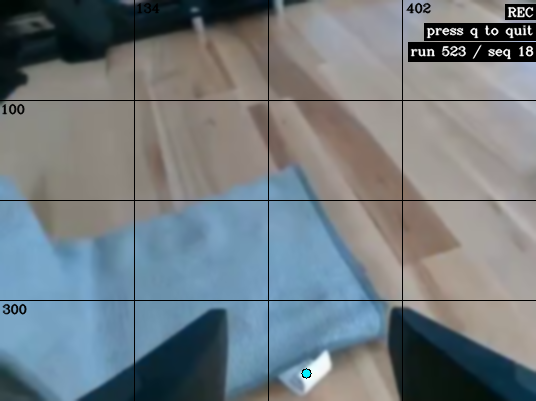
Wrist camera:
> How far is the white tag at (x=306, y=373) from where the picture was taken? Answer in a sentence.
The white tag at (x=306, y=373) sits about 246 mm away.
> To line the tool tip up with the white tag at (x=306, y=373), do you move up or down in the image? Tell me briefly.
Down, toward the white tag at (x=306, y=373).
